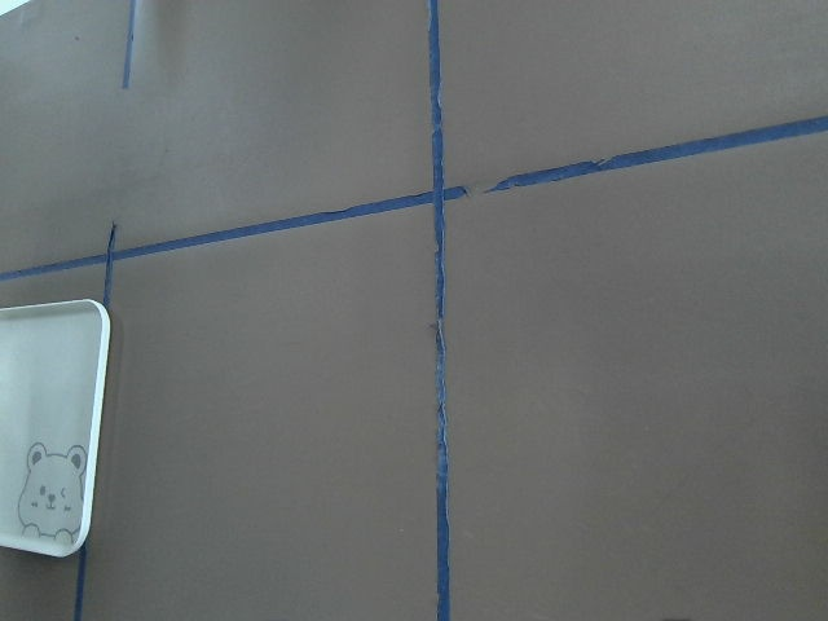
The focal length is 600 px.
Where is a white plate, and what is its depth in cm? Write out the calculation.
Location: (53, 343)
Endpoints: (54, 304), (54, 555)
Size in pixels = 555 - 304 = 251 px
True size ≈ 27.1 cm
Distance = focal length × true size / size in pixels = 600 × 27.1 / 251 = 64.8 cm
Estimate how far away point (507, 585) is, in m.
0.42
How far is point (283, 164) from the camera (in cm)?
57.5
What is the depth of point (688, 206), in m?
0.41
